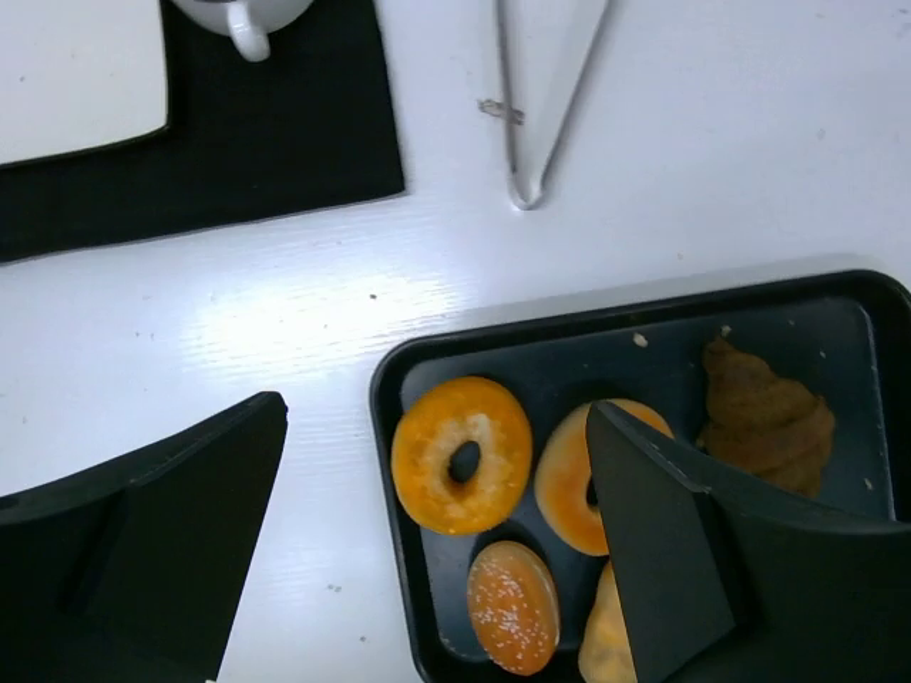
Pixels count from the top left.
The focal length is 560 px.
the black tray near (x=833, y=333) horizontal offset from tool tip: 24.9 cm to the right
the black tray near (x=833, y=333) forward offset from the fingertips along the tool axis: 15.4 cm
